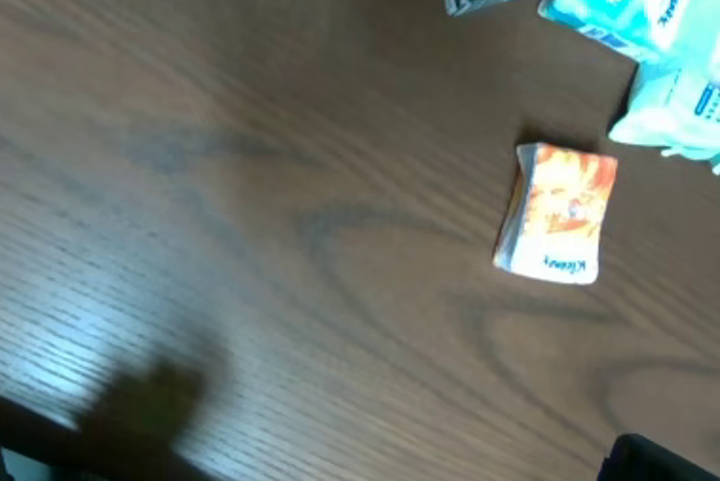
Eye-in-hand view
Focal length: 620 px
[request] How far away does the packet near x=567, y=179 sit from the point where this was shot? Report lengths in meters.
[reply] about 0.334m
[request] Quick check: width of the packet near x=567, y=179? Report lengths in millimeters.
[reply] about 49mm
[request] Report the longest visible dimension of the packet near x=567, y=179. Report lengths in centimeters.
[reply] about 7.0cm
